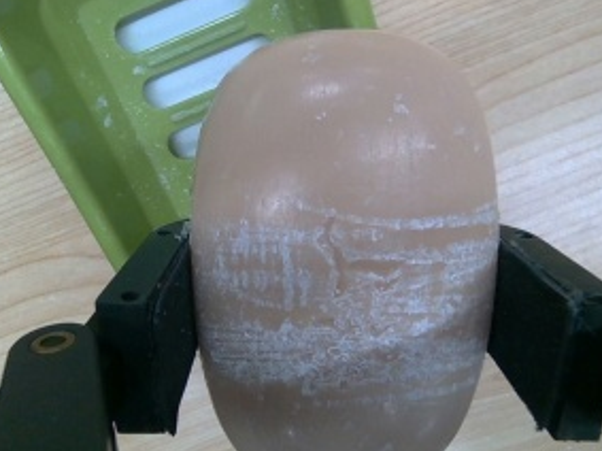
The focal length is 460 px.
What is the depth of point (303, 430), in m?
0.078
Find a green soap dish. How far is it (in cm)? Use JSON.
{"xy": [111, 60], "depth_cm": 14.1}
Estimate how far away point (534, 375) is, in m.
0.074
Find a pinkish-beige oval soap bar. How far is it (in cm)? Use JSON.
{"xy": [345, 215], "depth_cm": 6.4}
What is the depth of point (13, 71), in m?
0.112
